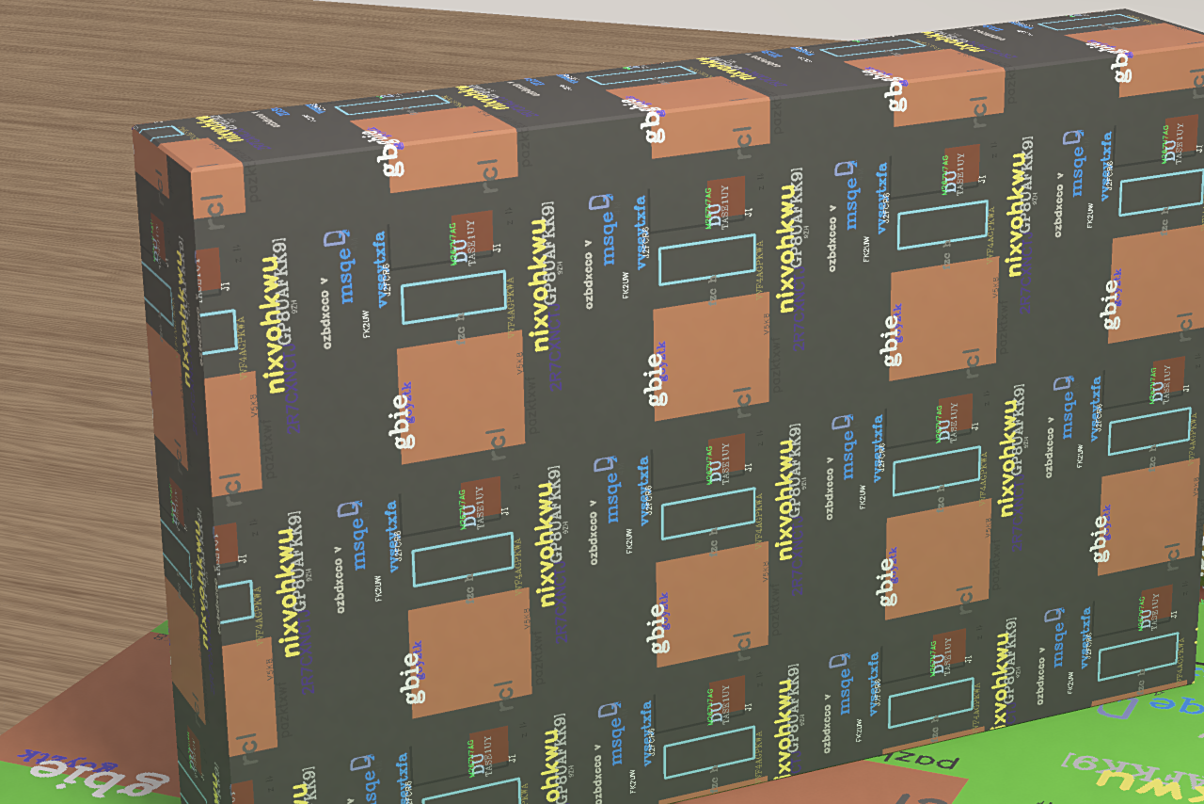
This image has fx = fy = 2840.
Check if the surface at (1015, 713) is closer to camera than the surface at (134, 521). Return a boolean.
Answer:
True
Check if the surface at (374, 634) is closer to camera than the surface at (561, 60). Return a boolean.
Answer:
True
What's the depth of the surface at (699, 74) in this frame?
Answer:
About 30.3 inches.
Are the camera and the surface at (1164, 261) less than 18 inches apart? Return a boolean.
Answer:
False
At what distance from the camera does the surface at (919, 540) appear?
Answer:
About 31.7 inches.
